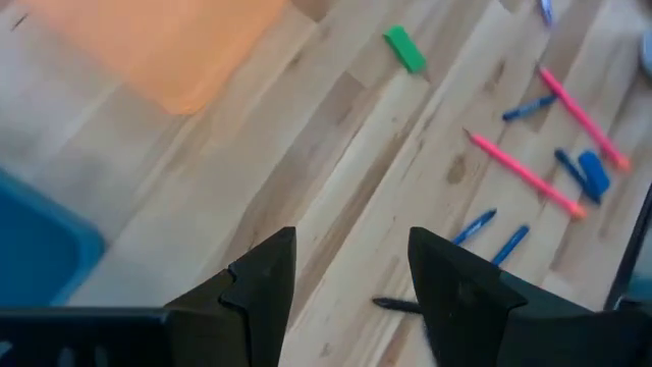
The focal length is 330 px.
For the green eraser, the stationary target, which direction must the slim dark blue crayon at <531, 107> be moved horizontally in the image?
left

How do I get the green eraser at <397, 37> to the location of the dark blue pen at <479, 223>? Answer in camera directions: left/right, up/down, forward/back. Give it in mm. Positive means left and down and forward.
(-87, 187, 13)

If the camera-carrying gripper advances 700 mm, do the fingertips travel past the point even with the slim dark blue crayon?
yep

